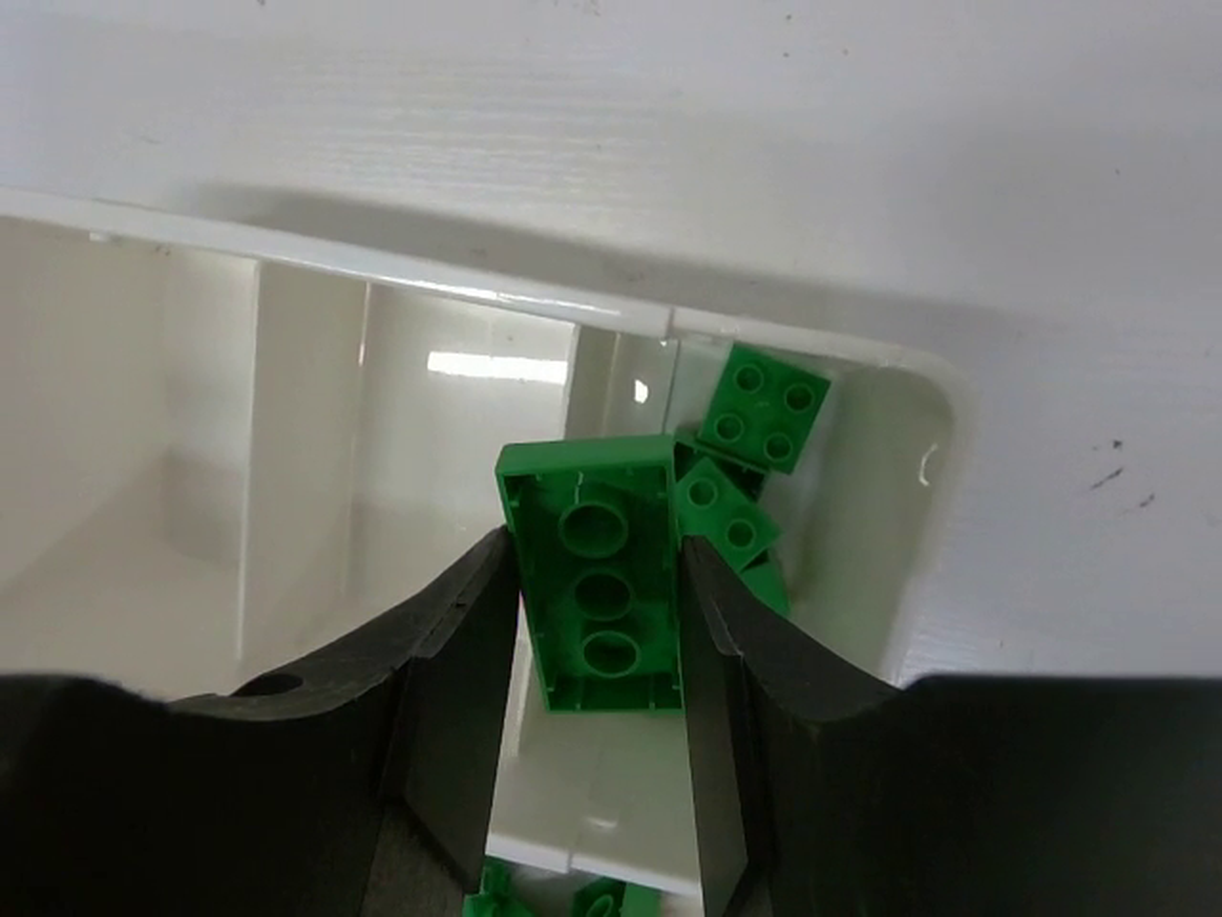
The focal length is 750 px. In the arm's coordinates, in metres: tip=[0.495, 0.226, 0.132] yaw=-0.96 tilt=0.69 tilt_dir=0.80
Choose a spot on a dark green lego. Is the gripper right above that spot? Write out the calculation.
Dark green lego: at (766, 405)
Spot straight below the gripper: (598, 549)
Gap right in the image ≈ 0.033 m
Gap up in the image ≈ 0.018 m
Image right, in the arm's axes = (cos(yaw), sin(yaw)) = (cos(-0.96), sin(-0.96)) = (0.574, -0.819)
Image up, in the arm's axes = (-sin(yaw), cos(yaw)) = (0.819, 0.574)
Move = gap right × image right + gap up × image up = 0.033 × (0.574, -0.819) + 0.018 × (0.819, 0.574) = (0.034, -0.017) m
Goal = tip + move = (0.495, 0.226) + (0.034, -0.017) = (0.529, 0.209) m
Length of the move = √(0.034² + (-0.017)²) = 0.038 m
Lined up (within 0.02 m)? 0.038 ≥ 0.02, so no
